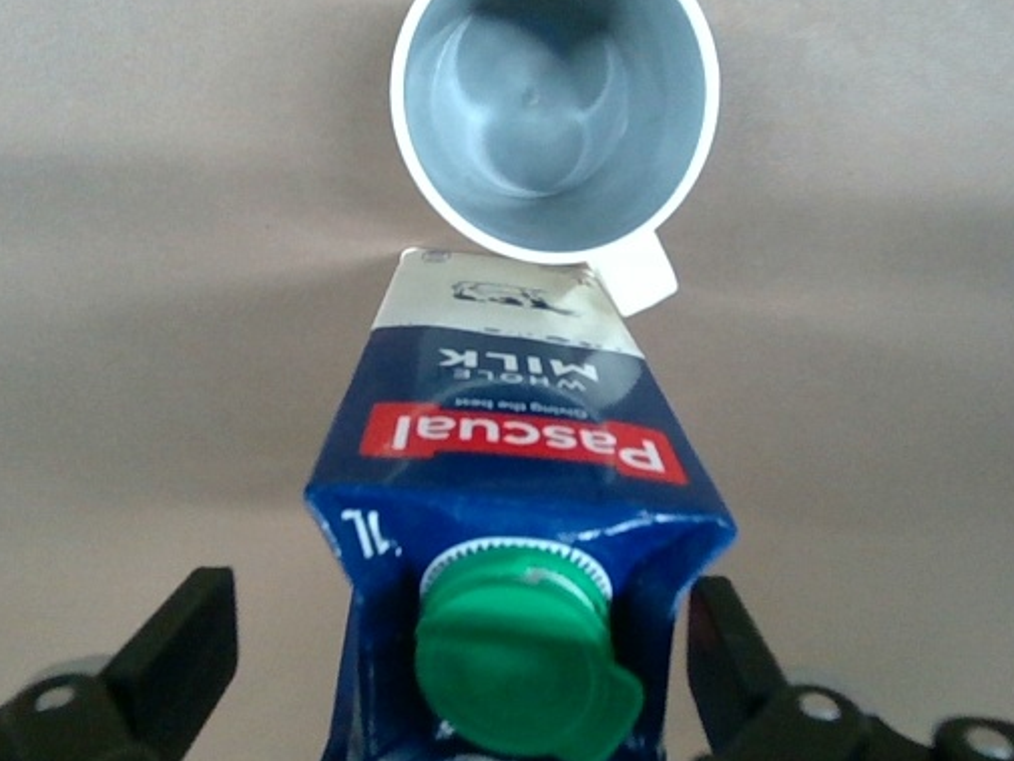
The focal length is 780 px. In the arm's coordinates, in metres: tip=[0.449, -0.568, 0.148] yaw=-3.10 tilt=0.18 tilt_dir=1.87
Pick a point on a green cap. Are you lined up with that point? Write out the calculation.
Green cap: at (517, 667)
Going straight down, the gripper lands at: (463, 618)
Error right in the image ≈ 0.009 m
Error up in the image ≈ 0.023 m (measured in the arm's xy plane; from this camera angle, the point appears below the landing spot)
Image right, in the arm's axes = (cos(yaw), sin(yaw)) = (cos(-3.10), sin(-3.10)) = (-0.999, -0.042)
Image up, in the arm's axes = (-sin(yaw), cos(yaw)) = (0.042, -0.999)
Move = error right × image right + error up × image up = 0.009 × (-0.999, -0.042) + 0.023 × (0.042, -0.999) = (-0.008, -0.023) m
Target = tip + move = (0.449, -0.568) + (-0.008, -0.023) = (0.441, -0.591) m
Length of the move = √((-0.008)² + (-0.023)²) = 0.024 m
Lined up (within 0.02 m)? 0.024 ≥ 0.02, so no
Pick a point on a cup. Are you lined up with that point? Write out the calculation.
Cup: at (557, 69)
Going straight down, the gripper lands at: (463, 618)
Error right in the image ≈ 0.035 m
Error up in the image ≈ 0.119 m
Image right, in the arm's axes = (cos(yaw), sin(yaw)) = (cos(-3.10), sin(-3.10)) = (-0.999, -0.042)
Image up, in the arm's axes = (-sin(yaw), cos(yaw)) = (0.042, -0.999)
Move = error right × image right + error up × image up = 0.035 × (-0.999, -0.042) + 0.119 × (0.042, -0.999) = (-0.030, -0.120) m
Target = tip + move = (0.449, -0.568) + (-0.030, -0.120) = (0.419, -0.688) m
Length of the move = √((-0.030)² + (-0.120)²) = 0.124 m
Lined up (within 0.02 m)? 0.124 ≥ 0.02, so no
